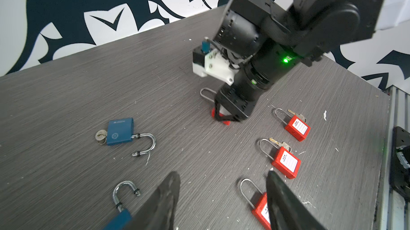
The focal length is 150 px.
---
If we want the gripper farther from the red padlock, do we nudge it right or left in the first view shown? left
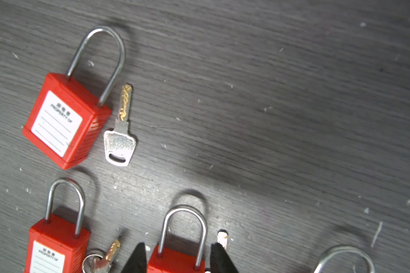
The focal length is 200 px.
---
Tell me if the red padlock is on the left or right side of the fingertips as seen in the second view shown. left
